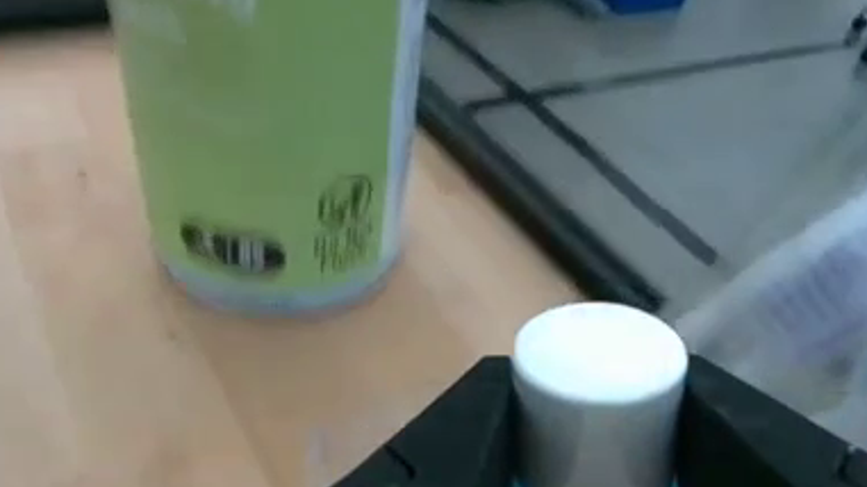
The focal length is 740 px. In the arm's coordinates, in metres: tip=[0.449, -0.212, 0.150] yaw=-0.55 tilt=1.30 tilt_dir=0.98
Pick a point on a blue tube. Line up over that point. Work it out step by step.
Blue tube: at (588, 472)
Where the gripper would land: (591, 385)
Gap right in the image ≈ -0.002 m
Gap up in the image ≈ -0.019 m
Image right, in the arm's axes = (cos(yaw), sin(yaw)) = (cos(-0.55), sin(-0.55)) = (0.853, -0.523)
Image up, in the arm's axes = (-sin(yaw), cos(yaw)) = (0.523, 0.853)
Move = gap right × image right + gap up × image up = -0.002 × (0.853, -0.523) + (-0.019) × (0.523, 0.853) = (-0.012, -0.015) m
Target = tip + move = (0.449, -0.212) + (-0.012, -0.015) = (0.437, -0.227) m
Length of the move = √((-0.012)² + (-0.015)²) = 0.019 m
Already lined up (within 0.02 m)? 0.019 < 0.02, so yes
